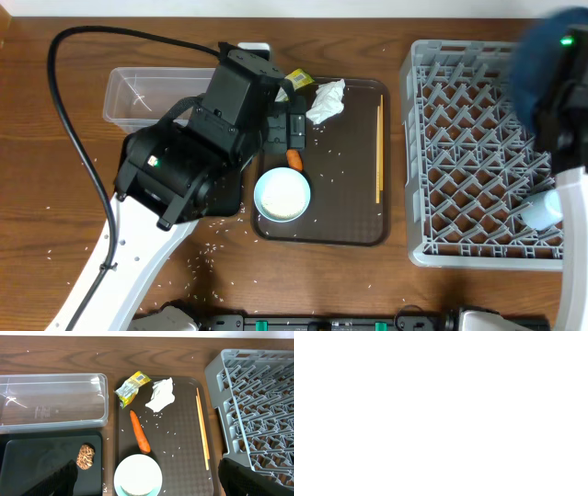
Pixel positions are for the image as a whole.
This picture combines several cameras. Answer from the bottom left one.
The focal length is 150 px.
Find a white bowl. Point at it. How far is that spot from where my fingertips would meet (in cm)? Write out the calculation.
Where the fingertips would meet: at (146, 466), depth ≈ 9.5 cm
White bowl: at (138, 477), depth ≈ 39.7 cm
Ahead = object depth − fingertip depth = 39.7 − 9.5 = 30.2 cm
Right of the fingertips ≈ -2.4 cm
Down from the fingertips ≈ 13.6 cm
Straight-line distance = √(ahead² + right² + down²) = √(30.2² + (-2.4)² + 13.6²) = 33.2 cm
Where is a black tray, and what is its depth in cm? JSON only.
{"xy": [41, 459], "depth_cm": 39.6}
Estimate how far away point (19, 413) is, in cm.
42.6
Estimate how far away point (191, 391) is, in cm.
51.8
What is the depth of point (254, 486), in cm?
6.6
